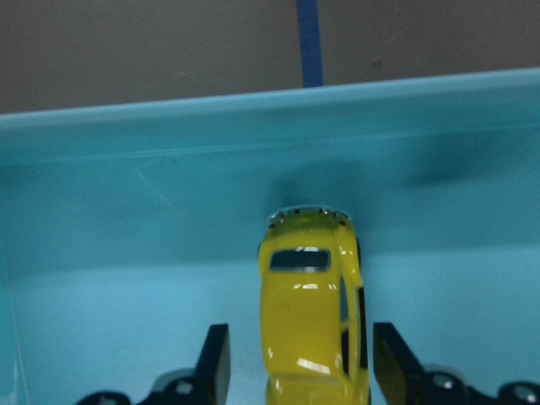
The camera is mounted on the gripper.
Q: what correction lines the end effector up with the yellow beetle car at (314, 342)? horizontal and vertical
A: right by 0.2 inches and up by 0.1 inches
